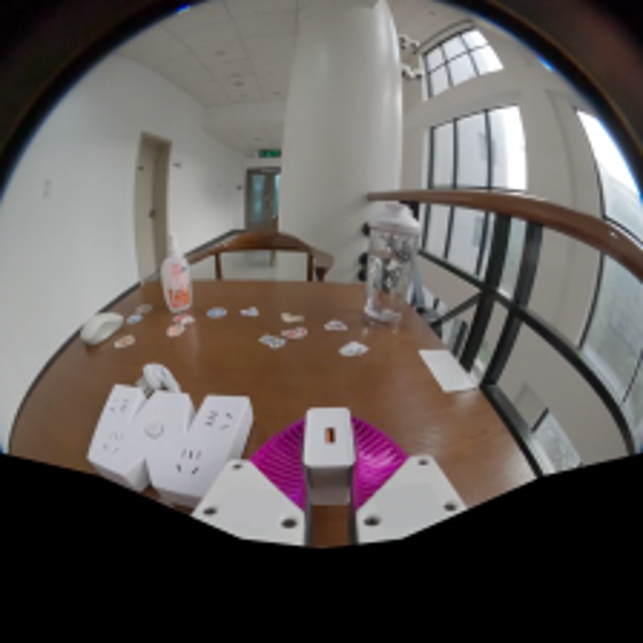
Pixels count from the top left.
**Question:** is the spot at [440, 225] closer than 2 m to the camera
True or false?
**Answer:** false

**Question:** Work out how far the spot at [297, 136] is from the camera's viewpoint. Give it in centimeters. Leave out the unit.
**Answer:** 126.6

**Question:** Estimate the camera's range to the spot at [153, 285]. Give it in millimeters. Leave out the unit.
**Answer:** 568

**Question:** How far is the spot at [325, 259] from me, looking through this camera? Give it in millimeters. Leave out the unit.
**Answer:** 921

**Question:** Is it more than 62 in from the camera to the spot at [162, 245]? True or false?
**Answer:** true

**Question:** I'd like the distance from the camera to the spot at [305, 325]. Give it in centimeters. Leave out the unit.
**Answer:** 42.2

